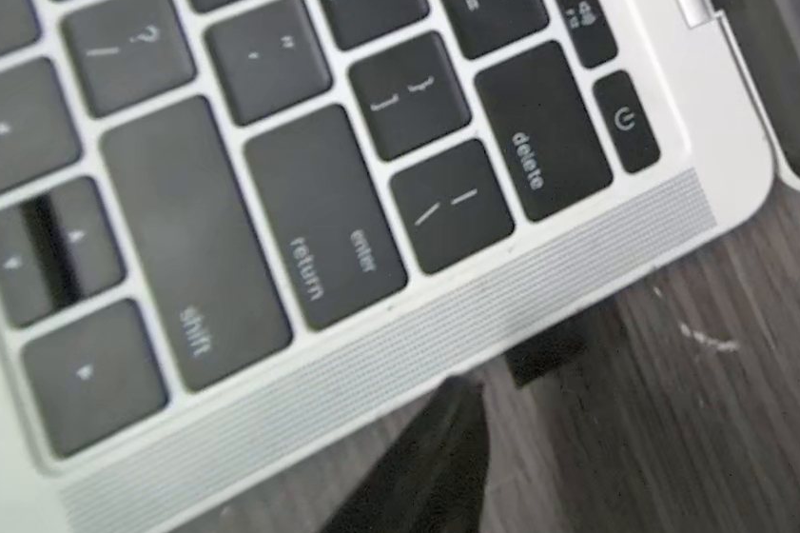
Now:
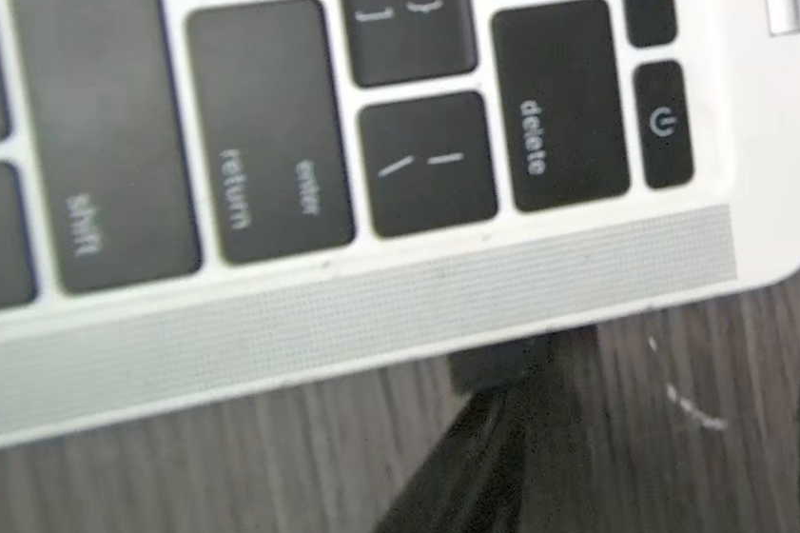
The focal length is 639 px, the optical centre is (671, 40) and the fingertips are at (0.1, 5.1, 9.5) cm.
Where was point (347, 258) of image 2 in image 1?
[405, 298]
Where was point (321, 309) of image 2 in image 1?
[394, 345]
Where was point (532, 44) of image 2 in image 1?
[509, 89]
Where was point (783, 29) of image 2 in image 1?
[698, 22]
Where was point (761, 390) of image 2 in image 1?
[760, 309]
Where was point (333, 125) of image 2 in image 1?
[372, 196]
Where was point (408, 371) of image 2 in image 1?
[482, 376]
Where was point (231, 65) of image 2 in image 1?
[284, 173]
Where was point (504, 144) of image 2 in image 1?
[507, 172]
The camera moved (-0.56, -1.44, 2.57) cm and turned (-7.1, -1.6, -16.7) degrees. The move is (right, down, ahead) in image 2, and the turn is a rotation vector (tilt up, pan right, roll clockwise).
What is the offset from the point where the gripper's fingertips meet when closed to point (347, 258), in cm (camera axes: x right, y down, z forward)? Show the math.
Match in image 1: (405, 298)
Lens distortion: small
Corrected for the turn = (405, 298) rotated by (7.1, 1.6, 16.7) degrees = (385, 129)
Parallax in y = 129 − 258 = -129 px
Pixels from centre = 129 − 40 = 89 px
Depth = (focal length × move down − pixels from centre × move ahead) / parallax = (639 × (-1.44) − 89 × 2.57) / (-129) = (-920.16 − 228.73) / (-129) = -1148.89 / (-129) = 8.9 cm
Right of the camera ≈ -4.5 cm
Down from the camera ≈ 2.8 cm
Offset = (right, down, depth) − fingertips = (-4.5, 2.8, 8.9) − (0.1, 5.1, 9.5) = (-4.6, -2.3, -0.6) cm
Would closing now pinch that exact spot? no
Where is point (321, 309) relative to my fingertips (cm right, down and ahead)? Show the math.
Match in image 1: (394, 345)
Lens distortion: small
Corrected for the turn = (394, 345) rotated by (7.1, 1.6, 16.7) degrees = (365, 168)
Parallax in y = 168 − 309 = -141 px
Pixels from centre = 168 − 40 = 128 px
Depth = (focal length × move down − pixels from centre × move ahead) / parallax = (639 × (-1.44) − 128 × 2.57) / (-141) = (-920.16 − 328.96) / (-141) = -1249.12 / (-141) = 8.9 cm
Right of the camera ≈ -4.8 cm
Down from the camera ≈ 3.5 cm
Offset = (right, down, depth) − fingertips = (-4.8, 3.5, 8.9) − (0.1, 5.1, 9.5) = (-4.9, -1.6, -0.6) cm
Would closing now pinch that exact spot? maybe
